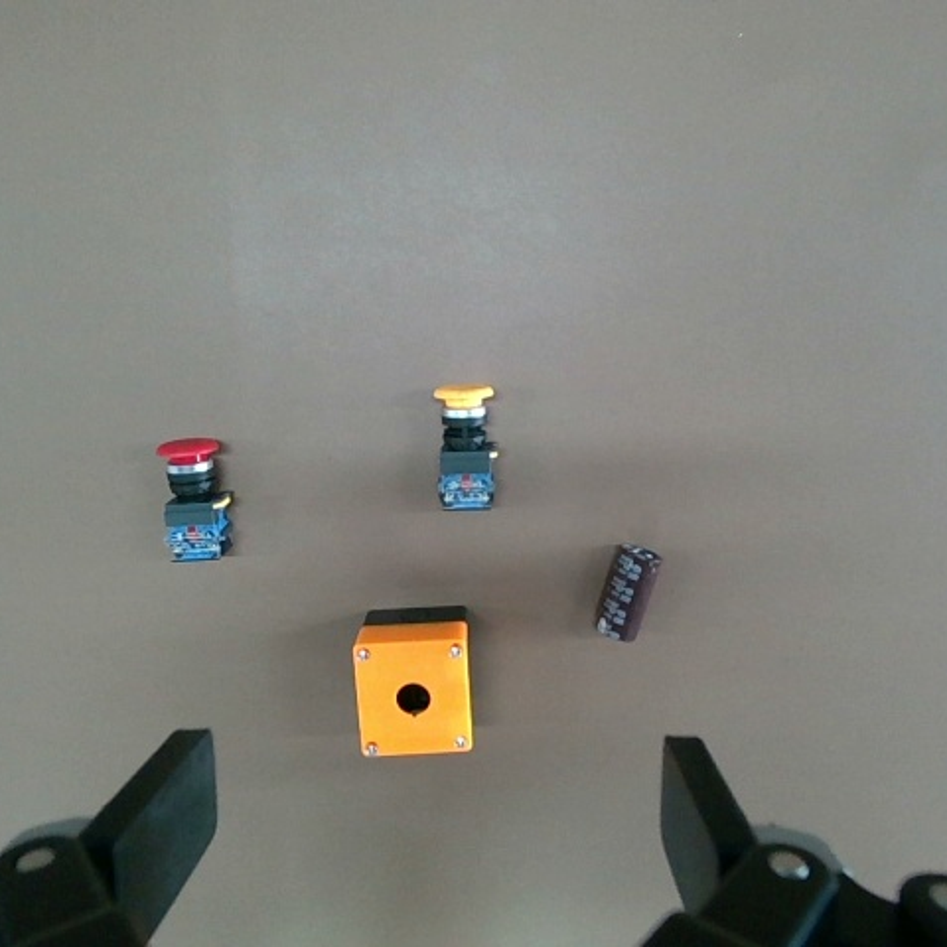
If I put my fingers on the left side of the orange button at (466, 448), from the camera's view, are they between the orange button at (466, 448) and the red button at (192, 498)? yes
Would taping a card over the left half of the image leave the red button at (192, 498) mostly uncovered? no
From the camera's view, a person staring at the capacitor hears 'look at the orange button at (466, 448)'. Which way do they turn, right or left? left
